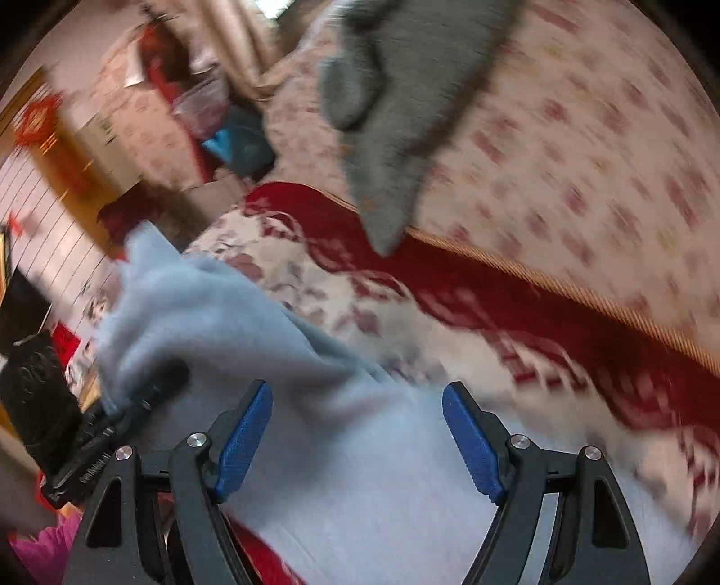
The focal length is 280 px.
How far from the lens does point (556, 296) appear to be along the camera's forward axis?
0.26 metres

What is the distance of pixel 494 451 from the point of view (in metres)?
0.07

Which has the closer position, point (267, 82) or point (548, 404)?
point (548, 404)

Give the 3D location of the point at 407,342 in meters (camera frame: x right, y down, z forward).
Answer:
(0.061, 0.039, 0.324)

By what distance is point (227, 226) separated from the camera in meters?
0.62

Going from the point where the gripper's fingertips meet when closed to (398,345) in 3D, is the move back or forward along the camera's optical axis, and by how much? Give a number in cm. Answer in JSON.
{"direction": "forward", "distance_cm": 19.6}

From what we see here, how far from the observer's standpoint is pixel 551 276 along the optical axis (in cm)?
26.8

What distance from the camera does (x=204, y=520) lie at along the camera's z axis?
45 millimetres

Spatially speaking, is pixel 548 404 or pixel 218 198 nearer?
pixel 548 404

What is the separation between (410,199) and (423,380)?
25.9 cm

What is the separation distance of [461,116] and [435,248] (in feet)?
0.66

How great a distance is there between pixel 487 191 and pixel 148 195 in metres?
1.51

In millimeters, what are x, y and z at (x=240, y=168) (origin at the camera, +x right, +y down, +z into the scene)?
(-437, -535, 879)

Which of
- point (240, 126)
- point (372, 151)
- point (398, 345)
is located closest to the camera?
point (398, 345)

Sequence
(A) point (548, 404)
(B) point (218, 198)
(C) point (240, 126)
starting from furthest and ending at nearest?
(B) point (218, 198), (C) point (240, 126), (A) point (548, 404)

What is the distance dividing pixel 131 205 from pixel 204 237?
864 mm

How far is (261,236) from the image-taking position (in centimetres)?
53.3

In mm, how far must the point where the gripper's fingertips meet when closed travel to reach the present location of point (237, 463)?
69

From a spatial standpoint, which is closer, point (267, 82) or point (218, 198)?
point (267, 82)

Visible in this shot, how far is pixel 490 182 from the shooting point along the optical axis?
0.29 metres

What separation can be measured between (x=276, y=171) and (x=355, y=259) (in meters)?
0.52

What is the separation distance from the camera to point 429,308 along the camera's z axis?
359 millimetres

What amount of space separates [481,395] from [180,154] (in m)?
1.54

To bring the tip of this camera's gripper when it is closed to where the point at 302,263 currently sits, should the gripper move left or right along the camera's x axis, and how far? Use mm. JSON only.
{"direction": "left", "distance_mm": 105}

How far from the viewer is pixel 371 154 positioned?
1.267ft

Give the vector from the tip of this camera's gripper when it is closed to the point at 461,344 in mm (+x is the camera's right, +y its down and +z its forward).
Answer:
(119, 3, 167)

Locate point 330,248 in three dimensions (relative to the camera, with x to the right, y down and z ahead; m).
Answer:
(-0.048, -0.117, 0.522)
